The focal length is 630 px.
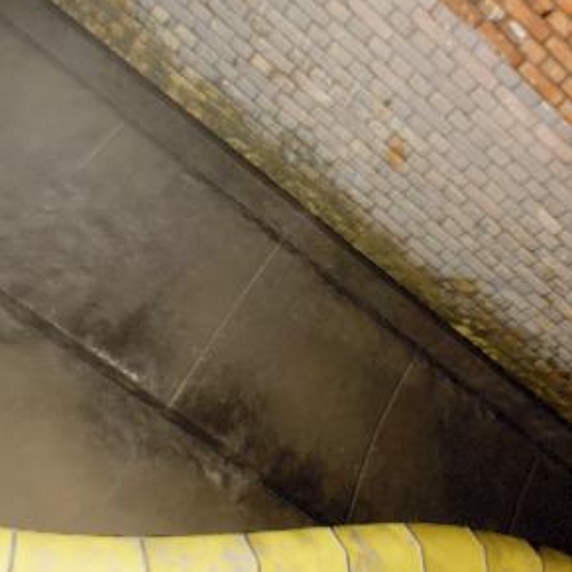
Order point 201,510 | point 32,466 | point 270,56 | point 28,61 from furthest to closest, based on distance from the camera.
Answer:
point 28,61 → point 270,56 → point 201,510 → point 32,466

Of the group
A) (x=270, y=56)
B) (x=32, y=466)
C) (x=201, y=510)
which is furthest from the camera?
(x=270, y=56)

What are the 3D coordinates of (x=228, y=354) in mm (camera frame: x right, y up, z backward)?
(-330, -412, -3900)

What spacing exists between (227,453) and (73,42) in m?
2.65

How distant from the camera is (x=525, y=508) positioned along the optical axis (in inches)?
176

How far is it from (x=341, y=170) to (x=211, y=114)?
91 centimetres

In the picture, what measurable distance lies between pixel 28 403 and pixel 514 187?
9.59 feet

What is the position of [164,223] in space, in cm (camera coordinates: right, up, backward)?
(-75, 40, -403)

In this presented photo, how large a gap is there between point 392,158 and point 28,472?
2.60 metres

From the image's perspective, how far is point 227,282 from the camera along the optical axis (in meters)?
4.08

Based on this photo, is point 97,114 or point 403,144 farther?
point 97,114

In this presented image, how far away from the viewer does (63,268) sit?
362 centimetres

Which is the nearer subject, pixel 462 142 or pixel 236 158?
pixel 462 142

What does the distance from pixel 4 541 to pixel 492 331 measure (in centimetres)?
327

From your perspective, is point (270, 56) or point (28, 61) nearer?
point (270, 56)

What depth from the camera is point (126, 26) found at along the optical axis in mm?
3907

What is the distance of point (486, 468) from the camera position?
175 inches

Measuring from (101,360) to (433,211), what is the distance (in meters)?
2.17

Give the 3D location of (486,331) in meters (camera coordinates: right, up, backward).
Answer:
(1.44, -0.32, -4.39)

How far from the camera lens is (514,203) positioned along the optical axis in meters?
3.75

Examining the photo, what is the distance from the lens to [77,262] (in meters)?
3.69

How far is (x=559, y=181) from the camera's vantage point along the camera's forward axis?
3.58 m

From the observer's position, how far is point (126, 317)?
367 cm
